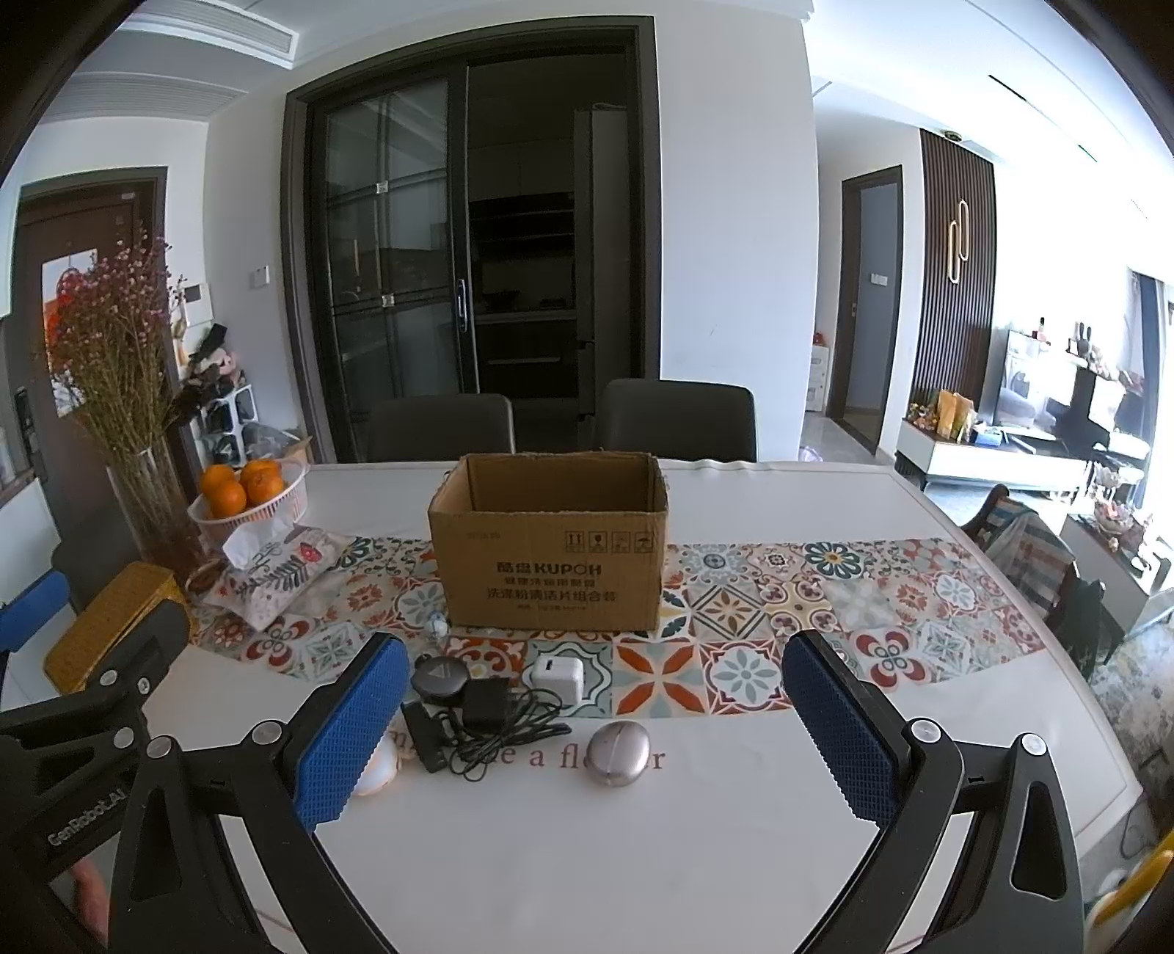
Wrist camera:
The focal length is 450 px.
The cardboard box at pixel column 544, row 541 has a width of 22.6 cm.
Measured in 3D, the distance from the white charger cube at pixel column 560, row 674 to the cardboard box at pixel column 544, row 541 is 12.3 cm.
